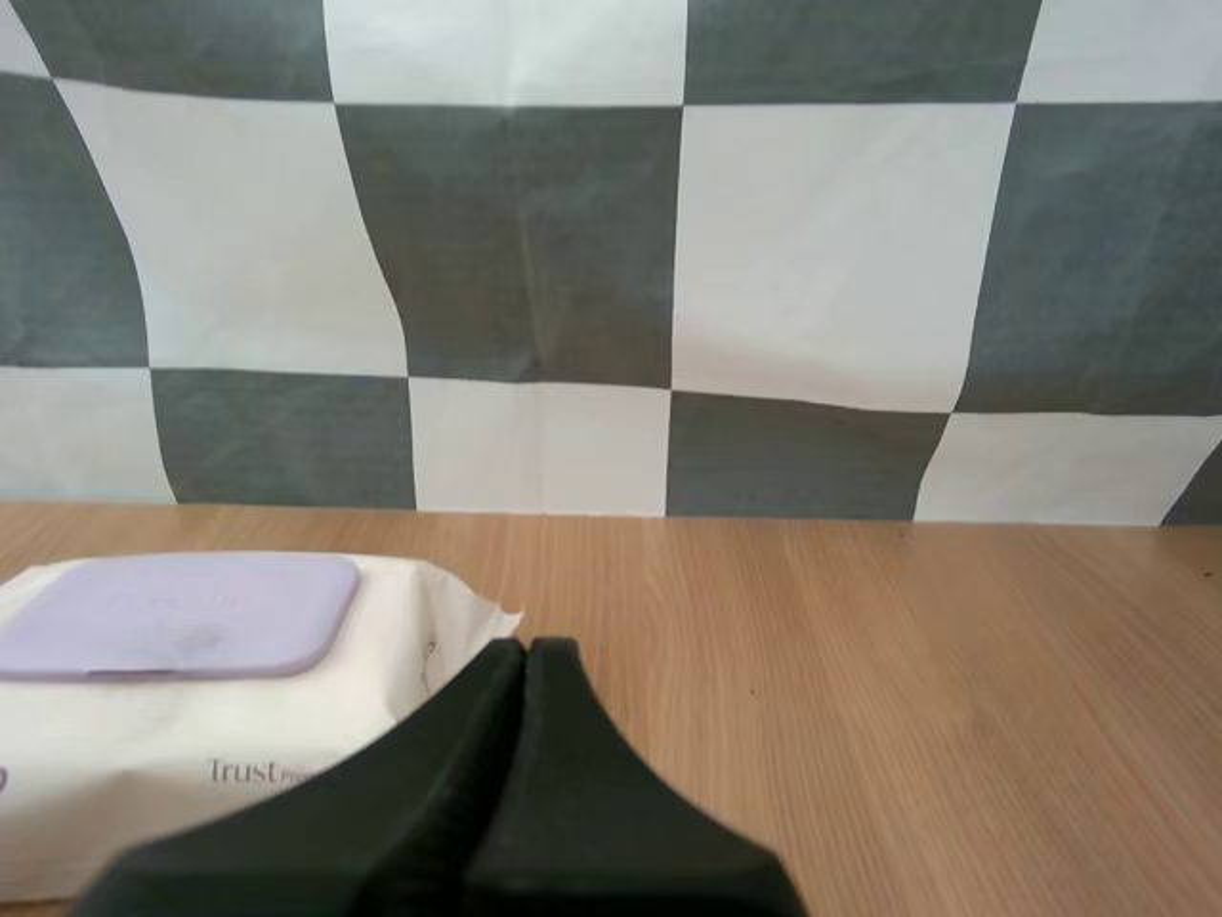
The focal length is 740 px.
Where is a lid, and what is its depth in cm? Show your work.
Position in the image: (182, 616)
Opposite edges: (12, 618), (344, 618)
Span in pixels = 344 - 12 = 332 px
True span ≈ 11.2 cm
Depth = focal length · true span / span in pixels = 740 · 11.2 / 332 = 25.0 cm
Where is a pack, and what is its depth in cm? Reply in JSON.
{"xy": [212, 726], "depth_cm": 21.9}
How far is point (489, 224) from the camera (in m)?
0.36
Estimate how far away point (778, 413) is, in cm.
42.3
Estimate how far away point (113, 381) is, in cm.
43.4
